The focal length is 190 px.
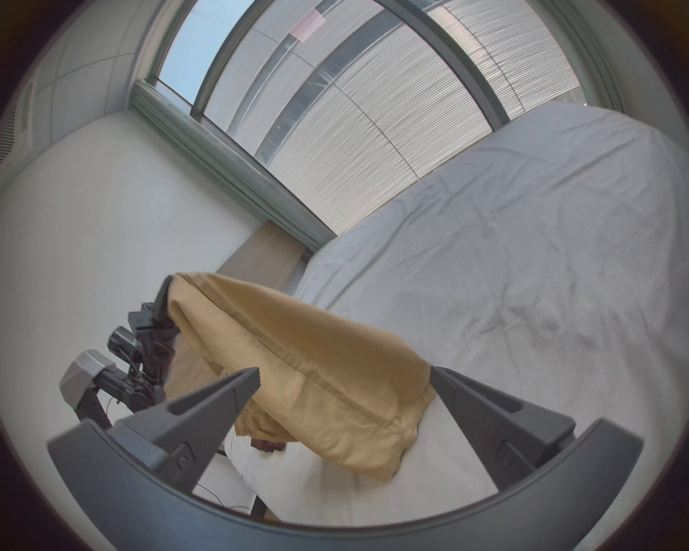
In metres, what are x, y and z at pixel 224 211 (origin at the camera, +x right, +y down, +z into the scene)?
(-0.923, -0.496, 1.233)

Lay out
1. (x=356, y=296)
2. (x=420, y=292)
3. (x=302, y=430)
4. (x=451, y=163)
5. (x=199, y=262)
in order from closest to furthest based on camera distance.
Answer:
(x=302, y=430), (x=420, y=292), (x=356, y=296), (x=451, y=163), (x=199, y=262)

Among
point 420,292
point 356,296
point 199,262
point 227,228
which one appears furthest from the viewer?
point 227,228

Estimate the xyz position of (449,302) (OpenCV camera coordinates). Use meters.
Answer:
(0.219, 0.055, 0.355)

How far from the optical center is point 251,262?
116.4 cm

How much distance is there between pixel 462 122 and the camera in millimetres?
777

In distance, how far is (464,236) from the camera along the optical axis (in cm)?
43.2

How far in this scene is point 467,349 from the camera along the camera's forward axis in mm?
265

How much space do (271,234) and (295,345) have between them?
1.301 m

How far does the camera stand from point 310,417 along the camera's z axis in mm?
202

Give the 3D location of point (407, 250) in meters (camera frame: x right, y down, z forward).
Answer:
(0.208, -0.082, 0.594)

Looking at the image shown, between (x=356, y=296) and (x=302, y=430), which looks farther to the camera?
(x=356, y=296)

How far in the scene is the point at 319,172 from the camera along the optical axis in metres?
1.207

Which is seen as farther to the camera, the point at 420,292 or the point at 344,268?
the point at 344,268

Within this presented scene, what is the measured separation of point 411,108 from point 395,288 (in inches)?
42.21

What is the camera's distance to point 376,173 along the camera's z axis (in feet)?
3.702

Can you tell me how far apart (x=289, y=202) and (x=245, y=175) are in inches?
15.06

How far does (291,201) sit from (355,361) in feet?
4.278

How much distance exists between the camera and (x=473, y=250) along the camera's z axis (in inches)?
15.09

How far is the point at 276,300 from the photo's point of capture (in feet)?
0.774

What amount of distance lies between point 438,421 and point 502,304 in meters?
0.221

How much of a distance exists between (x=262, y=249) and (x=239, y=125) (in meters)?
1.007

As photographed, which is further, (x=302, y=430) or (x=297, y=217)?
(x=297, y=217)
